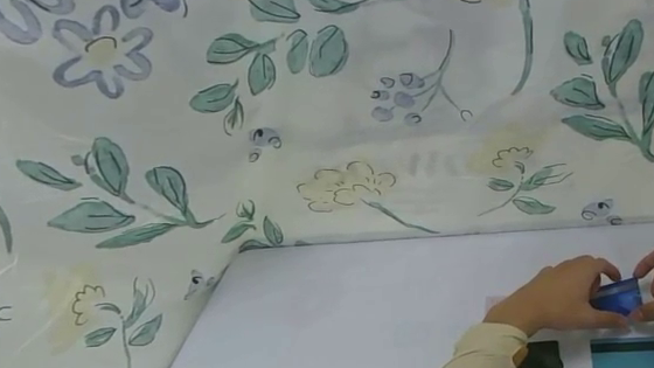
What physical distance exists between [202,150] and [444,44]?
0.308 m

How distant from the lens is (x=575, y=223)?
707 mm

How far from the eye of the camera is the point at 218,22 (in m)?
0.616

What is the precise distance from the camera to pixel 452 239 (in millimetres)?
766

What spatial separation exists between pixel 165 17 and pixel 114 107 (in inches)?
4.34

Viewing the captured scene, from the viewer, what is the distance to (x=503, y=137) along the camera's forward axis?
62.7 centimetres

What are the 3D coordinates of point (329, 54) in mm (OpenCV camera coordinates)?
(4, -146, 600)

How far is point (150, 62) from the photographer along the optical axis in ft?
2.039

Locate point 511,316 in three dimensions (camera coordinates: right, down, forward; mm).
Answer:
(176, 144, 526)

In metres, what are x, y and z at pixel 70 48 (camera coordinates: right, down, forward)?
(-0.215, -0.131, 0.578)

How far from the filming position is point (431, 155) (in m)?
0.687

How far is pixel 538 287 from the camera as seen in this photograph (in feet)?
1.779

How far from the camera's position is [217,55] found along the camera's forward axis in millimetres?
643

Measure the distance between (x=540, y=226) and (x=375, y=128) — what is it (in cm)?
26.7

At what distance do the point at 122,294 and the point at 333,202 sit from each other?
26.0cm

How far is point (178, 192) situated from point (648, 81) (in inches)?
21.56

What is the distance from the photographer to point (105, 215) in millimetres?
672

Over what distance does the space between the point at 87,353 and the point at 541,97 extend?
0.559 m
